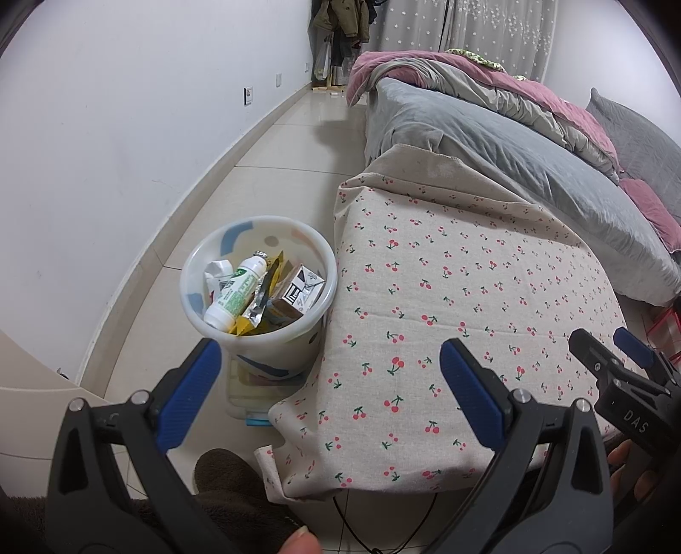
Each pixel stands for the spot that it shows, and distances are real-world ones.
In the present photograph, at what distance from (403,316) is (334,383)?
3.83 inches

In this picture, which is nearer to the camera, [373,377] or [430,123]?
[373,377]

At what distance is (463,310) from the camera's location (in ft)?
0.87

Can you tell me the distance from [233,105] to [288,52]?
906 mm

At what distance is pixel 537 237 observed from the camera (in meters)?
0.38

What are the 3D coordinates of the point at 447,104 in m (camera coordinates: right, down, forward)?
(0.238, -0.329, 0.415)

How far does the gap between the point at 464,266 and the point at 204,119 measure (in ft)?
2.94

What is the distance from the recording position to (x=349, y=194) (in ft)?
1.34

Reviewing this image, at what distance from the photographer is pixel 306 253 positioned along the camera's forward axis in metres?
0.36

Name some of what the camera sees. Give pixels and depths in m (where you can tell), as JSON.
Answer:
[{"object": "white plastic bin", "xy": [199, 264], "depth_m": 0.309}, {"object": "white wall", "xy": [106, 149]}, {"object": "small clear box", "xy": [247, 396]}, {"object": "small carton", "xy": [300, 292], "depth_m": 0.266}]

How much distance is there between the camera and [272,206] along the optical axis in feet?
2.81

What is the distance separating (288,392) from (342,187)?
34.4cm

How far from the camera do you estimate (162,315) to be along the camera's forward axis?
55.8 cm

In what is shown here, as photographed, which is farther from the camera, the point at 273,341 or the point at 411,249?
the point at 411,249

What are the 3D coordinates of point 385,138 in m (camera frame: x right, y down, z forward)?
(0.095, -0.219, 0.399)

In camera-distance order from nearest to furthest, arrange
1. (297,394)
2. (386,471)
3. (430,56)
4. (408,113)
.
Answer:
(386,471), (297,394), (408,113), (430,56)

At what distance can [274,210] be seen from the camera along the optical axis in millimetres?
844

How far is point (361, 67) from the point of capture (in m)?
0.95
